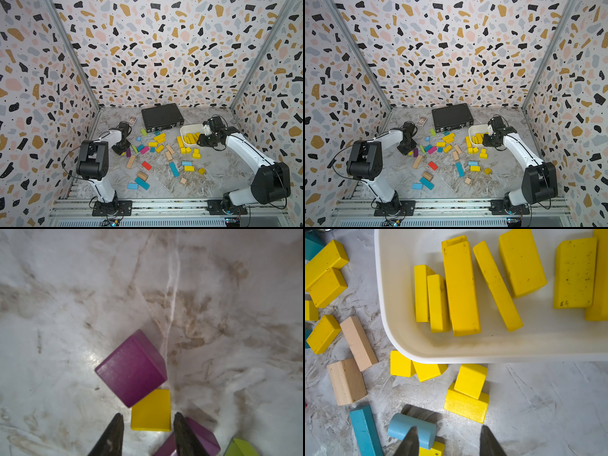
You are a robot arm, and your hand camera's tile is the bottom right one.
The range from the camera to the white tub near (382, 299) is 15.6 cm.
The spot at (494, 279) sits 16.4 cm from the camera.
Weighing the spot at (398, 345) against the spot at (324, 231) for camera distance, the nearer is the spot at (398, 345).
Between the spot at (485, 439) and the spot at (607, 347), the more distant from the lens is the spot at (607, 347).
The white tub near (382, 299) and the spot at (494, 279) sit about 11.3 cm from each other.
Measured in 3D, the distance from the spot at (398, 345) to the spot at (377, 278) is 6.5 cm.
The estimated depth of the spot at (377, 278) from the camera is 15.5 cm.
